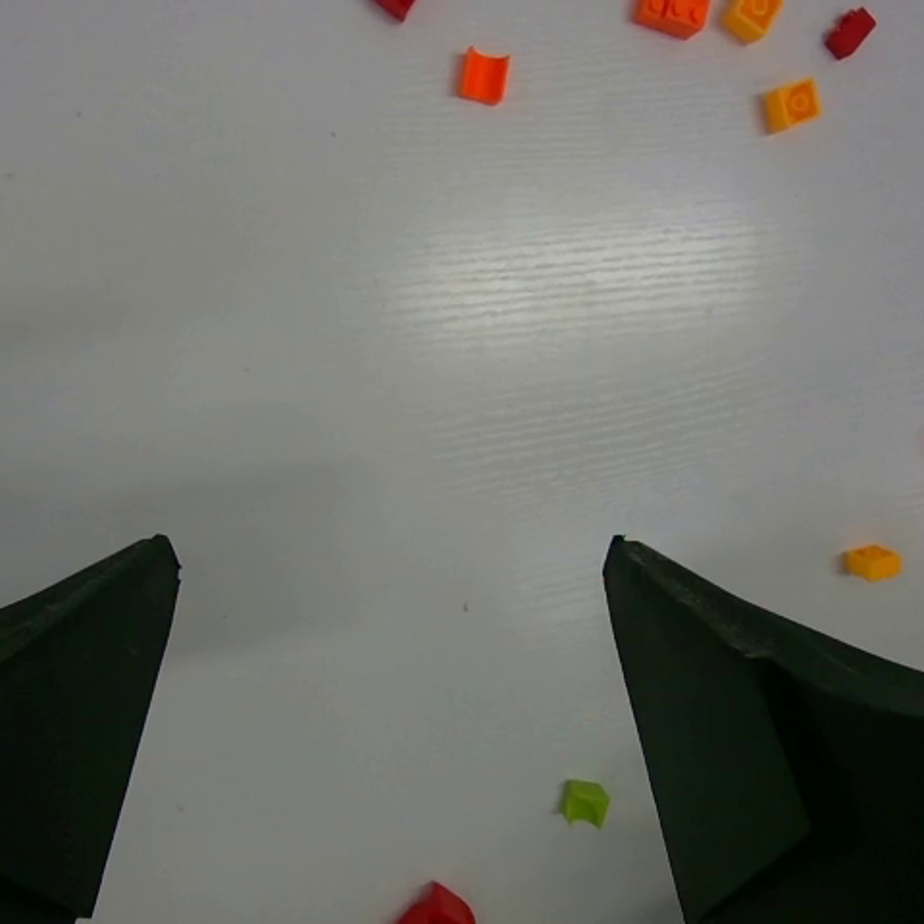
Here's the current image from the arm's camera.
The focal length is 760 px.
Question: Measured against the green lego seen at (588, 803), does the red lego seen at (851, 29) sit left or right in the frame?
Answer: Right.

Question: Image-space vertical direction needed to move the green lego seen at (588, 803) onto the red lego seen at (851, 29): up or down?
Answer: Up.

